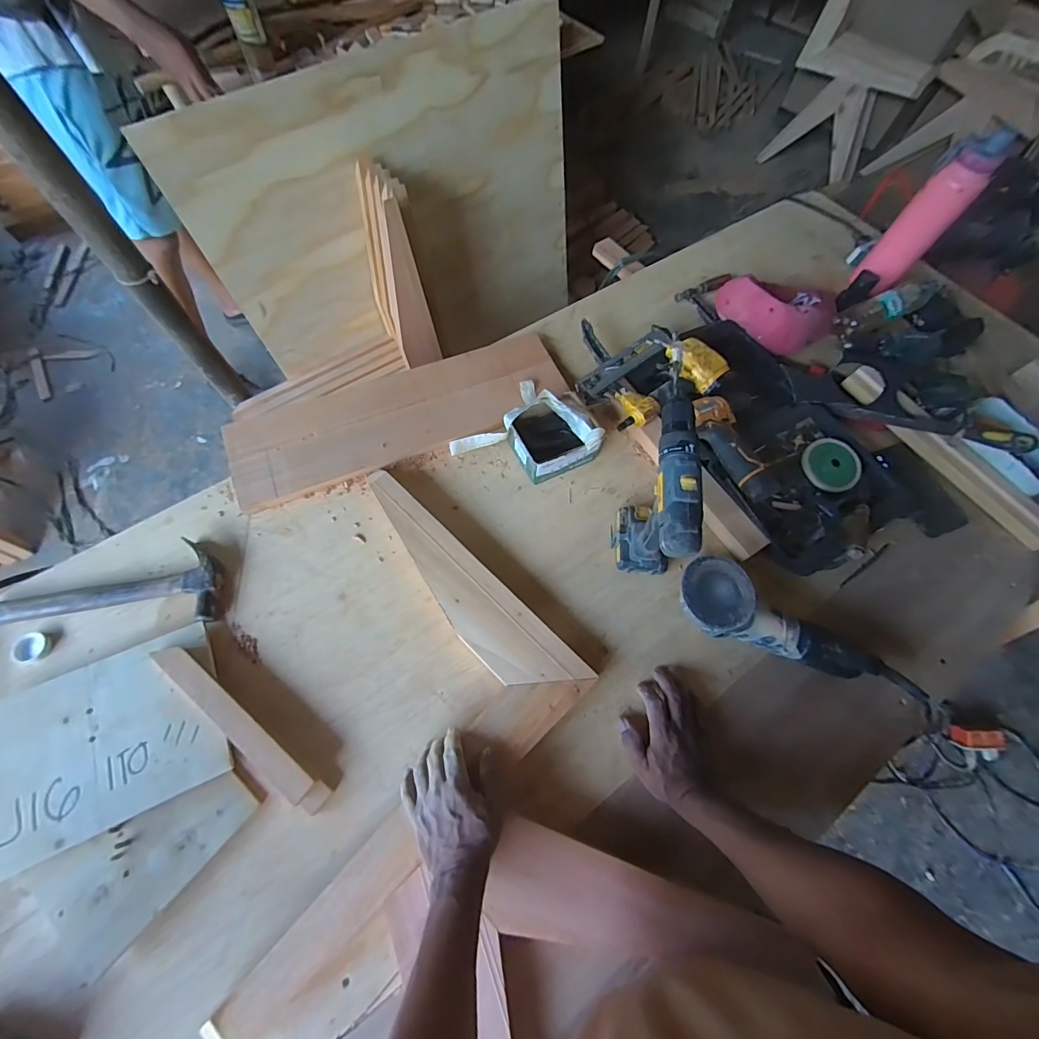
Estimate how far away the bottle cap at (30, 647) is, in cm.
62.4
